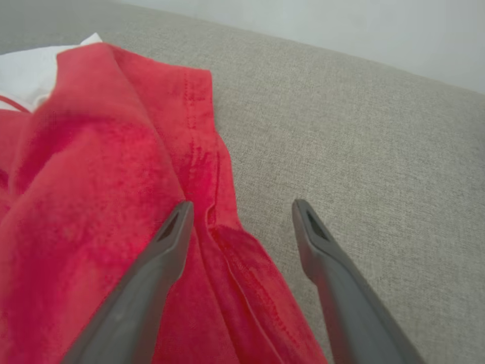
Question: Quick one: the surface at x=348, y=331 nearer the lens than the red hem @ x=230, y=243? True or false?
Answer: true

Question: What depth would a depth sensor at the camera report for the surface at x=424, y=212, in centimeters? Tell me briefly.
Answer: Close to 14.9 cm.

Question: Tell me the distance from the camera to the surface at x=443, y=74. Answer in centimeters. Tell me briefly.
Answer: Somewhere near 37.7 cm.

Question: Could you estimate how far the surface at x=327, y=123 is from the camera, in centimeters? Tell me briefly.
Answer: Around 18.9 cm.

